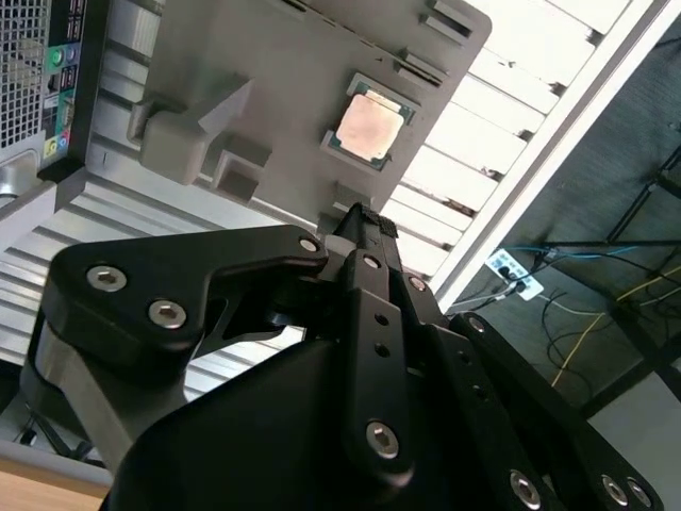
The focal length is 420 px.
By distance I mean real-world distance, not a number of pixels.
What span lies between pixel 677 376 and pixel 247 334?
1.426 metres

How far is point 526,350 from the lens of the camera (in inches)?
61.91

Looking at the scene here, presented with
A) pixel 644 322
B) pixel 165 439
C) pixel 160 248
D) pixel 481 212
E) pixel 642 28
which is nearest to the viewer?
pixel 165 439

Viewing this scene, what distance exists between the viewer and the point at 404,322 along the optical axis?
11.7cm

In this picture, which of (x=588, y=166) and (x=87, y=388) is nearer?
(x=87, y=388)

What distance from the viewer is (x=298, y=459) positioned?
0.209 feet

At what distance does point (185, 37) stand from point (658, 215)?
1406 mm

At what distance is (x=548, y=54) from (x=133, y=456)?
361 mm

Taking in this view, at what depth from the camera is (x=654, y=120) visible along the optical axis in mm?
1119

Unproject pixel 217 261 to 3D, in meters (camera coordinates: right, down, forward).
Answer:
(-0.027, 0.002, 0.092)

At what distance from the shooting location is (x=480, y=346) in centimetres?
11.3

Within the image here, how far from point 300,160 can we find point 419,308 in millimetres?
260

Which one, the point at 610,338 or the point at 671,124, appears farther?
the point at 610,338

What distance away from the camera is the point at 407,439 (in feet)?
0.220

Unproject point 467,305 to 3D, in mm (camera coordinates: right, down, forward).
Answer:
(447, 183, 1462)

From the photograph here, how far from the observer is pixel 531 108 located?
13.11 inches

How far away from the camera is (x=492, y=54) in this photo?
1.027ft

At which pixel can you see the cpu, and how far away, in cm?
(367, 130), 32.5 cm
